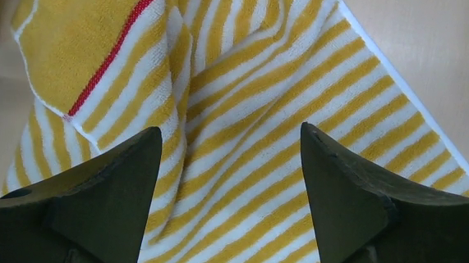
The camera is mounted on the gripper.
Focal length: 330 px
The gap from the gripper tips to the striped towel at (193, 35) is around 9 cm.
